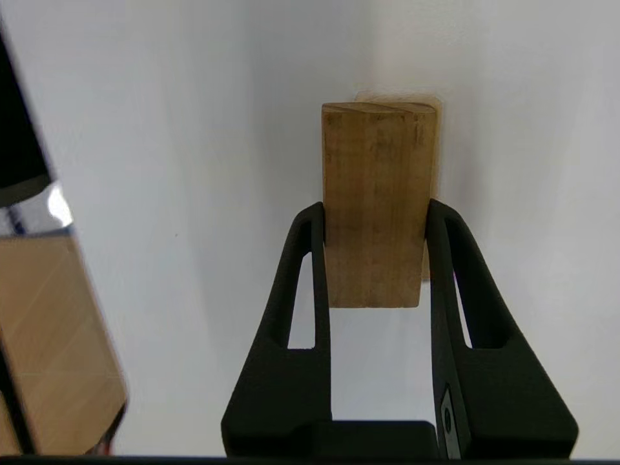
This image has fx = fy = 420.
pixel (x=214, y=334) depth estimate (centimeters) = 23.8
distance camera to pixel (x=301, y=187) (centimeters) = 20.6
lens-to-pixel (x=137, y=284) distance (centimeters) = 22.7
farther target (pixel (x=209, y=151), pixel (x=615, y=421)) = pixel (x=615, y=421)
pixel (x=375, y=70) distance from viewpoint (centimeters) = 18.7
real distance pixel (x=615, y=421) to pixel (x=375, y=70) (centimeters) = 25.8
